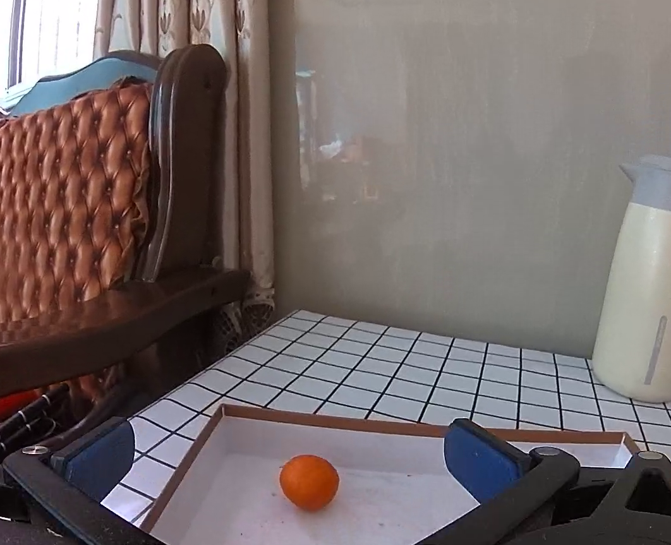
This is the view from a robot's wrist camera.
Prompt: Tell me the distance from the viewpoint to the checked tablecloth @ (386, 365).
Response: About 540 mm.

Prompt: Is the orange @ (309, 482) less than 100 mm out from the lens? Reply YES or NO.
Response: NO.

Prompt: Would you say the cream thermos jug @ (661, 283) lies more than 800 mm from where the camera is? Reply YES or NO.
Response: NO.

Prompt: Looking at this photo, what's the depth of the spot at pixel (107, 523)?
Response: About 62 mm.

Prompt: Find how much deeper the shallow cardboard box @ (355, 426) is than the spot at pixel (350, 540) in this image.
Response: About 68 mm.

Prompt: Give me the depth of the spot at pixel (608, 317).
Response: About 488 mm.

